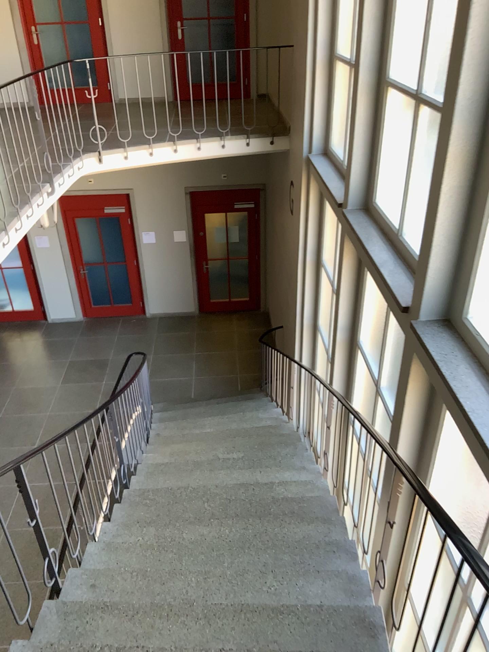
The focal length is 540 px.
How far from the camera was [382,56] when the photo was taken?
3.69 m

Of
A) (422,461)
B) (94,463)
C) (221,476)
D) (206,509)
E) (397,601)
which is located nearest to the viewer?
(397,601)

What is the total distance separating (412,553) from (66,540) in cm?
183

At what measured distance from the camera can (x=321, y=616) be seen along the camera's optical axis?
2.56 m

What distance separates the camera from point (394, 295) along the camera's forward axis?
10.0 feet

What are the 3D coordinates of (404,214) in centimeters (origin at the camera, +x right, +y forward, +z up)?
(99, 334, 64)

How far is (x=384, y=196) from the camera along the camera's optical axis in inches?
147

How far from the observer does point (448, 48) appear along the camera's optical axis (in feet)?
7.85

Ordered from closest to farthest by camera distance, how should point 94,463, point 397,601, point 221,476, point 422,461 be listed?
point 397,601 → point 422,461 → point 94,463 → point 221,476

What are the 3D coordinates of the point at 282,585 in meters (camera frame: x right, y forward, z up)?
(0.20, 2.84, -1.39)

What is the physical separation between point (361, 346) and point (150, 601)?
7.94ft

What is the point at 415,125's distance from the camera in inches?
124

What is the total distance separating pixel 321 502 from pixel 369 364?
1.10 meters

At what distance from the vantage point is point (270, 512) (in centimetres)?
378

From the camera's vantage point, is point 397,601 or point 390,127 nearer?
point 397,601

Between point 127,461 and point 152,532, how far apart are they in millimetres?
1236

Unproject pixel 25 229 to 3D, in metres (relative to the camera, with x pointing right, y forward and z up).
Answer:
(-1.76, 4.41, 0.73)

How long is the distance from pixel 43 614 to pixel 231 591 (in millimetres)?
910

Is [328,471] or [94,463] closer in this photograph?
[94,463]

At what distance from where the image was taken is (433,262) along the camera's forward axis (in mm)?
2602

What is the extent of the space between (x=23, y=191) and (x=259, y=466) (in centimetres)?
299

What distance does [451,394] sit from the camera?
230 centimetres
